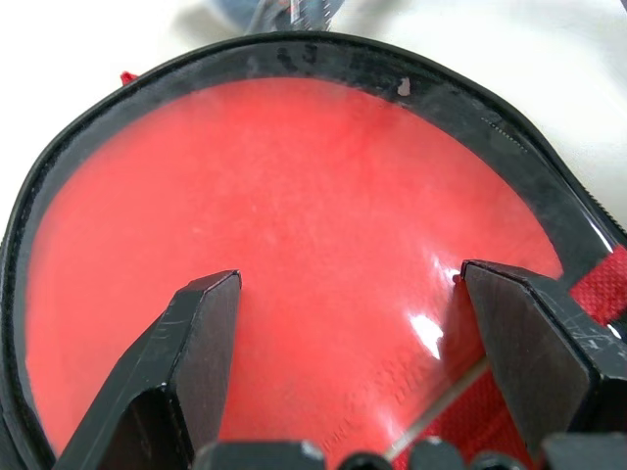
Prompt: i need the depth for the paddle seen at (x=285, y=246)
Report lengths in cm. Number only.
Response: 12.1

Prompt: How far away from the viewer does the point at (x=57, y=328) sit (cm)? Number only.
Response: 11.5

Prompt: Is the gap between the camera and the point at (x=216, y=352) smaller than 5 centimeters?
Response: No

Prompt: Which object has the greater depth, the point at (x=505, y=324) or the point at (x=50, y=329)?
Response: point at (x=50, y=329)

Prompt: Which of the point at (x=320, y=122) and the point at (x=508, y=306) is at the greater distance from the camera?
Response: point at (x=320, y=122)

